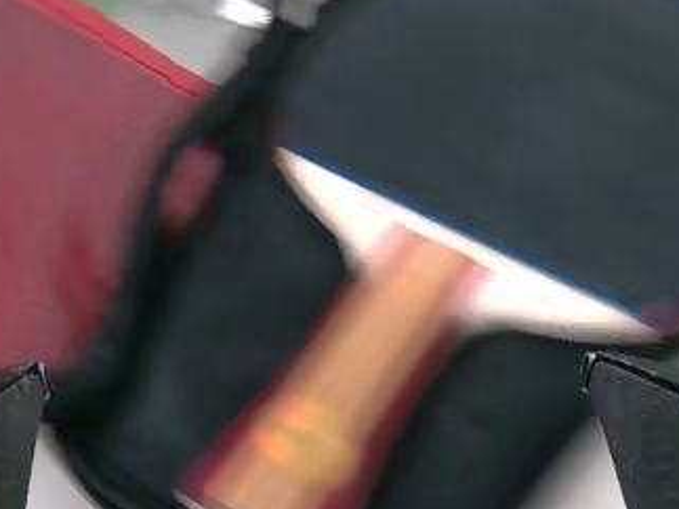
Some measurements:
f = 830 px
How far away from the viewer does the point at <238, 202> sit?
Roughly 24 cm.
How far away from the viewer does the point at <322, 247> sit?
Roughly 24 cm.
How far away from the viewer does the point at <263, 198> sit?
Roughly 25 cm.
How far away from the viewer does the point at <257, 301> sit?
Roughly 23 cm.
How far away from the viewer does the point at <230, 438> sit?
Roughly 20 cm.
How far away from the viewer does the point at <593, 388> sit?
Roughly 11 cm.
